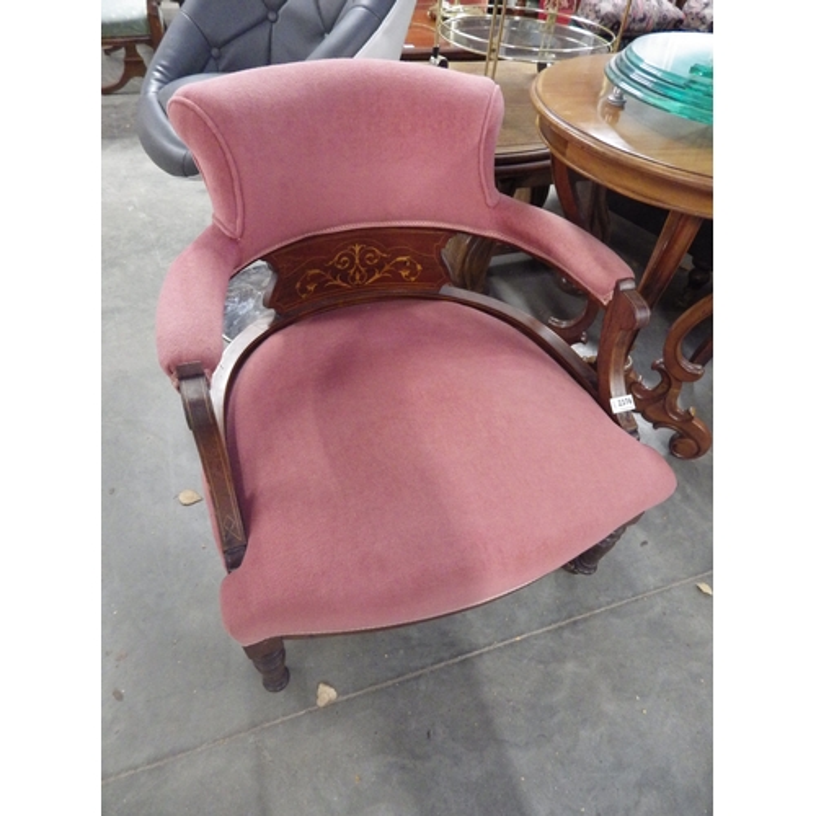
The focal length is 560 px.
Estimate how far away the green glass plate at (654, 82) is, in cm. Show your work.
Edge pixels: (605, 73), (713, 73)
Physical size ~ 22.0 cm
Apparent size = 713 - 605 = 108 px
Depth = focal length * physical size / apparent size = 560 * 22.0 / 108 = 114.1 cm
